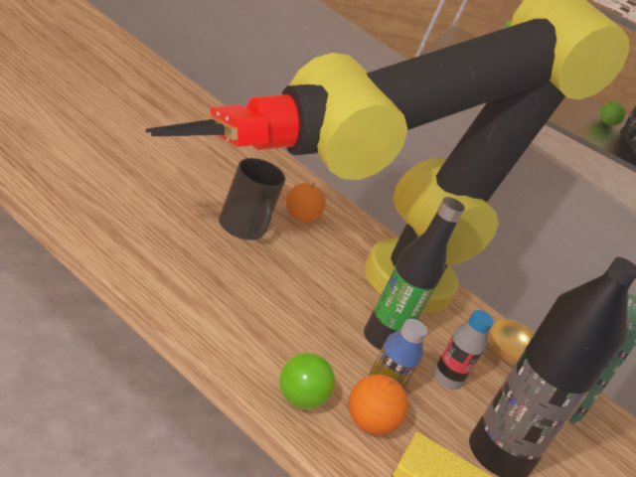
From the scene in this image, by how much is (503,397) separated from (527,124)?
1.189 feet

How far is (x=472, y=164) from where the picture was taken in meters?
1.308

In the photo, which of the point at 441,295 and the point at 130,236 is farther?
the point at 441,295

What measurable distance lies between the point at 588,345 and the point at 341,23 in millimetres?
988

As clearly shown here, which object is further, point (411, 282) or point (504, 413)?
point (411, 282)

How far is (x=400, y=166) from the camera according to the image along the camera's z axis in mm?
1866

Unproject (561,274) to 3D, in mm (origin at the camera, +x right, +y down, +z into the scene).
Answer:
(434, 65, 1722)

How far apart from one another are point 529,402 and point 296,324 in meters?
0.326

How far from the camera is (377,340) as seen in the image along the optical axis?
129.9 cm

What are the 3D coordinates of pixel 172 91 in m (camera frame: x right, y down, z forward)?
(-0.252, -0.254, 1.675)

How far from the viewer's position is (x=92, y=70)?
1638 millimetres

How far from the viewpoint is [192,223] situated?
1385mm

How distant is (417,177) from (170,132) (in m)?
0.429

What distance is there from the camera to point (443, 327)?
1.398 meters

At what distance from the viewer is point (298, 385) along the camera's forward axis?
44.09 inches

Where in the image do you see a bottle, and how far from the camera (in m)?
[401,353], 1.181 m

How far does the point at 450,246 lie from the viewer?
1.345m

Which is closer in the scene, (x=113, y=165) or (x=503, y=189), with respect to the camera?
(x=113, y=165)
